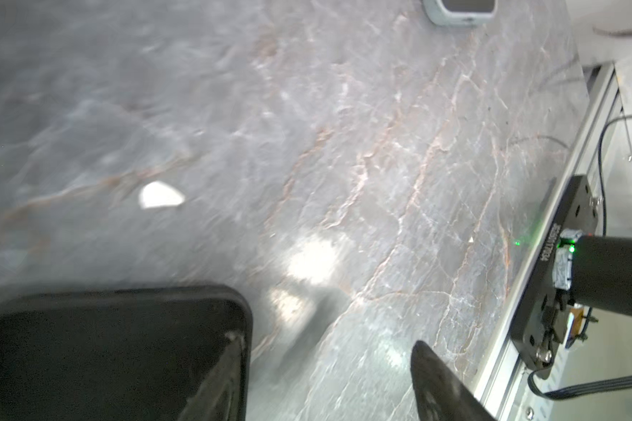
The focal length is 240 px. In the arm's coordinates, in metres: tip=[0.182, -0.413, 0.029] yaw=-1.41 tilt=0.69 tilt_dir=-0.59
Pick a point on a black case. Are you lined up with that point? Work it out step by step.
Black case: at (108, 355)
Where the gripper would land if lowered straight down: (299, 330)
Gap right in the picture ≈ -0.067 m
Gap up in the picture ≈ 0.009 m (as if seen from straight overhead; perspective puts the point's pixel below the landing spot)
Picture right, in the arm's axes = (cos(yaw), sin(yaw)) = (cos(-1.41), sin(-1.41)) = (0.160, -0.987)
Picture up, in the arm's axes = (-sin(yaw), cos(yaw)) = (0.987, 0.160)
Move = gap right × picture right + gap up × picture up = -0.067 × (0.160, -0.987) + 0.009 × (0.987, 0.160) = (-0.002, 0.068) m
New position = tip + move = (0.182, -0.413) + (-0.002, 0.068) = (0.180, -0.345) m
Length of the move = √((-0.002)² + 0.068²) = 0.068 m
Lined up (within 0.02 m)? 0.068 ≥ 0.02, so no
